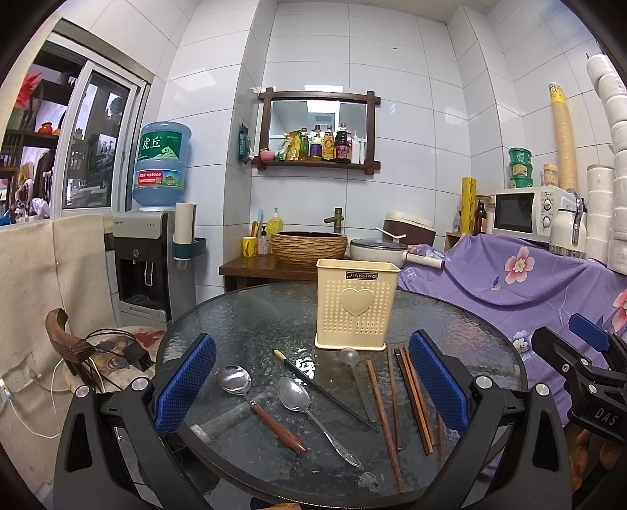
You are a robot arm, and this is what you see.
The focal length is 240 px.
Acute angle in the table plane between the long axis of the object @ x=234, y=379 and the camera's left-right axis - 44°
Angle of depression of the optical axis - 9°
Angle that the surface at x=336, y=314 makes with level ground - 86°
